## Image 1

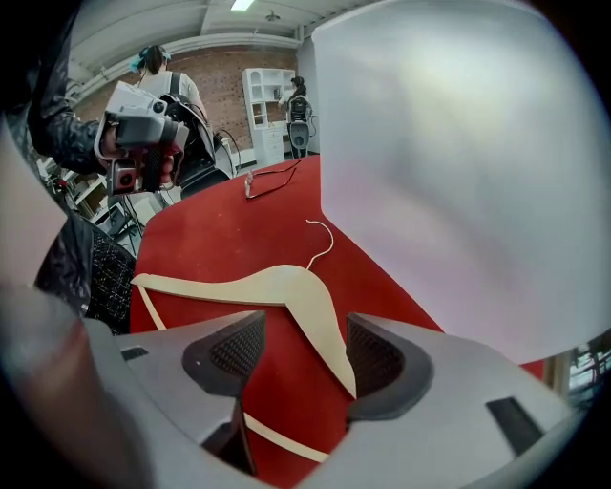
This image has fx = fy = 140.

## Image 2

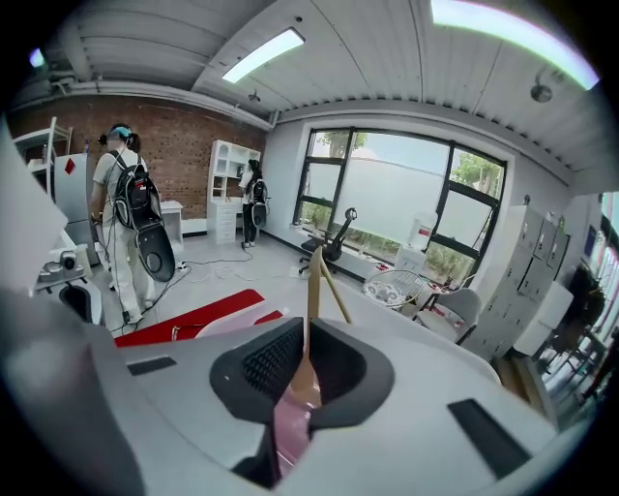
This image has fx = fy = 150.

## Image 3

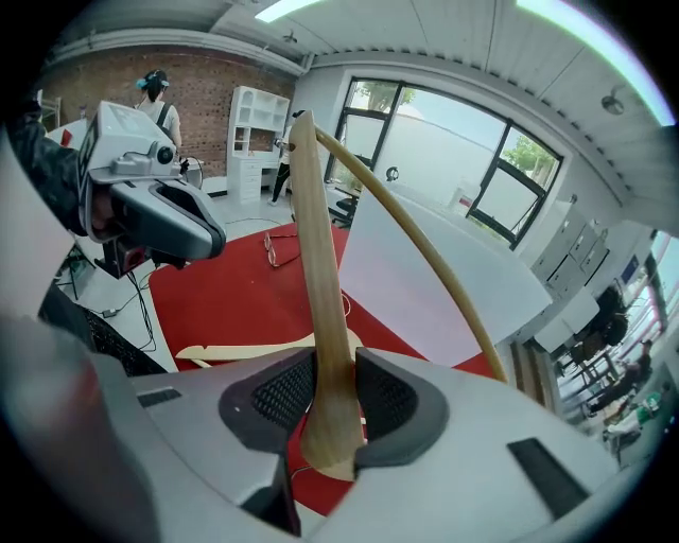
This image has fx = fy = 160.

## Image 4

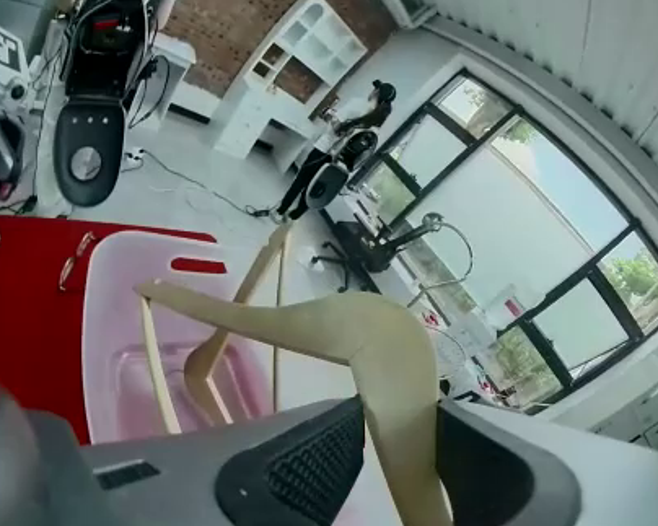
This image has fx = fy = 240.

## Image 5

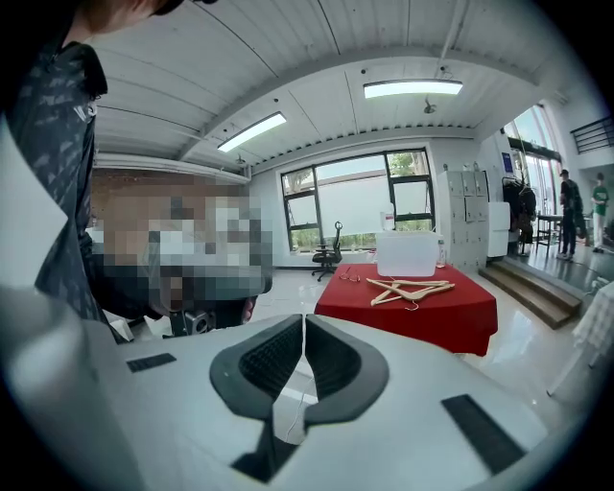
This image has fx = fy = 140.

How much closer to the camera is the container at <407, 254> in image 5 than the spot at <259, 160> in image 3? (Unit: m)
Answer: 1.597 meters
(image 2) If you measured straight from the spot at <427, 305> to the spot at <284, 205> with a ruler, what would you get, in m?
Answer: 3.088 meters
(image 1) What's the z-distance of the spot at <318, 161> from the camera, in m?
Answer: 0.446 meters
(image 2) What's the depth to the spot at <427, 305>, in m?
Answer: 1.203 meters
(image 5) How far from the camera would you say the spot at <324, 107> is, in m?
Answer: 1.838 meters
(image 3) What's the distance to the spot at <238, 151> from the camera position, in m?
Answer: 2.346 meters
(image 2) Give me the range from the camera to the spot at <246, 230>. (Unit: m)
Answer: 2.779 meters
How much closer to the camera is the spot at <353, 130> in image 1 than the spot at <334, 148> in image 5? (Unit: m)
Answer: 2.787 meters
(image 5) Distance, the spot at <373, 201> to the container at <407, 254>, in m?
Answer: 2.884 meters
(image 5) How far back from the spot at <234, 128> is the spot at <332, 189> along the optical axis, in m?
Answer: 1.499 meters
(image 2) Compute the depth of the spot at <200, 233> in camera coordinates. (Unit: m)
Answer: 2.833 meters
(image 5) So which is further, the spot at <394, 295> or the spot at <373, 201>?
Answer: the spot at <373, 201>
